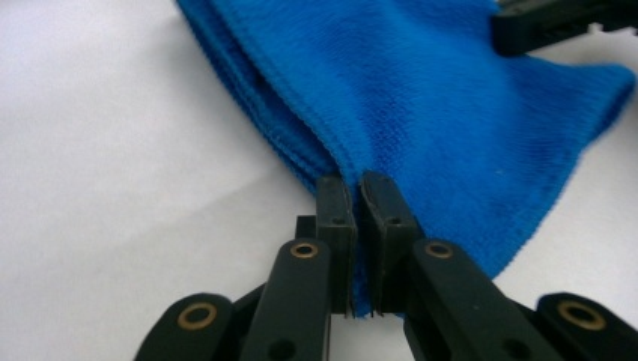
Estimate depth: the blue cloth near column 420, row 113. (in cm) Approximately 12.2 cm.
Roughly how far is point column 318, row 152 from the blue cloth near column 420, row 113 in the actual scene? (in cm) Roughly 4.6 cm in a straight line.
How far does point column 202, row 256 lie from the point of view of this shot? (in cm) The camera is 10.3 cm from point column 202, row 256.
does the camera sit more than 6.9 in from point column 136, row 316 no
